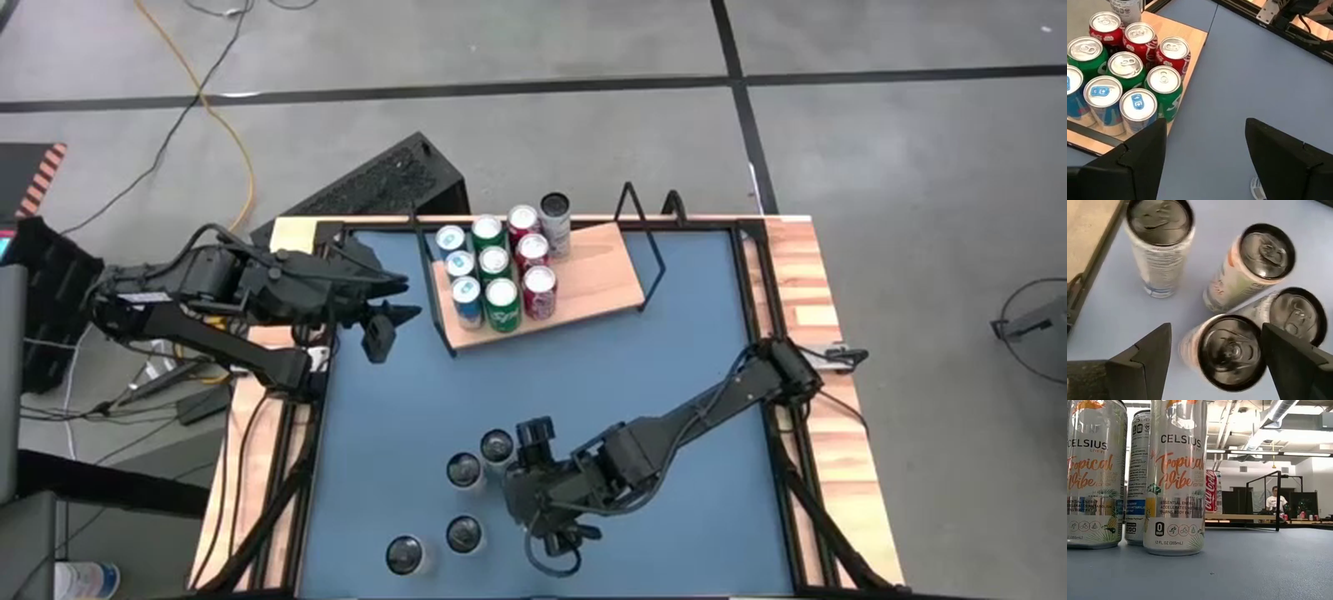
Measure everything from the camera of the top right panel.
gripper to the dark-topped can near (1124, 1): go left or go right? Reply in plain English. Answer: Compared with the jaws, the dark-topped can near (1124, 1) is off to the left.
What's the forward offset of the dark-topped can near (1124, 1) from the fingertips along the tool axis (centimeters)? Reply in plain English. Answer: The gripper's remaining advance to be level with the dark-topped can near (1124, 1) is 29.8 cm.
